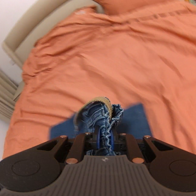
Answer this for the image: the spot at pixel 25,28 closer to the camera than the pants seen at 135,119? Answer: no
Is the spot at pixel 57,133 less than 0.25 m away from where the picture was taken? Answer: no
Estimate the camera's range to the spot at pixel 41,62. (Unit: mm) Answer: The depth of the spot at pixel 41,62 is 747 mm.
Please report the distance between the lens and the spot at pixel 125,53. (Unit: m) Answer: The distance from the camera to the spot at pixel 125,53 is 0.413 m.
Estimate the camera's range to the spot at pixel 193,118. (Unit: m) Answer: The estimated depth of the spot at pixel 193,118 from the camera is 0.182 m.
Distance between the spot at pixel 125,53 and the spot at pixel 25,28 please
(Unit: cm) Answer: The spot at pixel 125,53 and the spot at pixel 25,28 are 111.8 cm apart.
